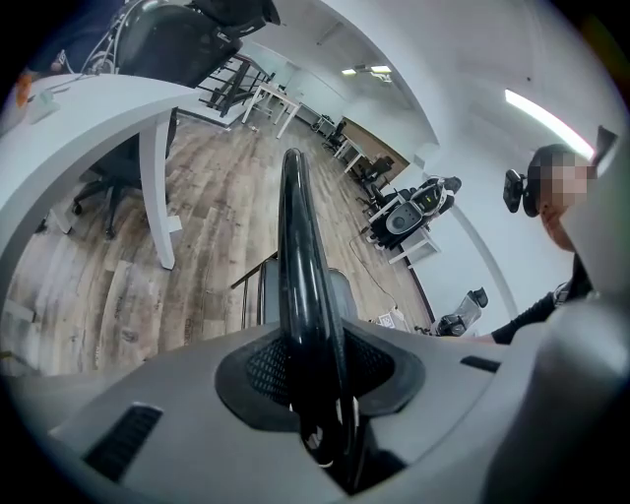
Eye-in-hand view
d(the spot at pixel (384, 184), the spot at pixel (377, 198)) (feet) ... 3
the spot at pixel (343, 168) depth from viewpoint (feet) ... 13
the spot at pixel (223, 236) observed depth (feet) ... 3
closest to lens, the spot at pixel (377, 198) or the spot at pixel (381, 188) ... spot at pixel (377, 198)
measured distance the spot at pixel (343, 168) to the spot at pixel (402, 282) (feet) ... 11
